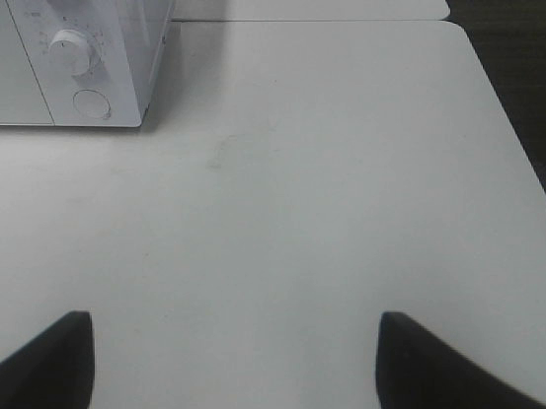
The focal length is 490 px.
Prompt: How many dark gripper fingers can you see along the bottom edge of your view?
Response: Two gripper fingers

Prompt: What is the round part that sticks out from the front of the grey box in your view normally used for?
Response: It is a knob that is turned to adjust a setting.

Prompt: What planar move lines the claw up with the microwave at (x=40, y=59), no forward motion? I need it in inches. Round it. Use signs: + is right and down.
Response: -7, -2

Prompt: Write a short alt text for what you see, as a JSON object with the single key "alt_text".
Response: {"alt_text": "A mostly empty white tabletop with part of a grey, box-like appliance at the top left and dark gripper tips at the bottom."}

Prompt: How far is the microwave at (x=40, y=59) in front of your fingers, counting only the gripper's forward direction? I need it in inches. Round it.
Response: 15

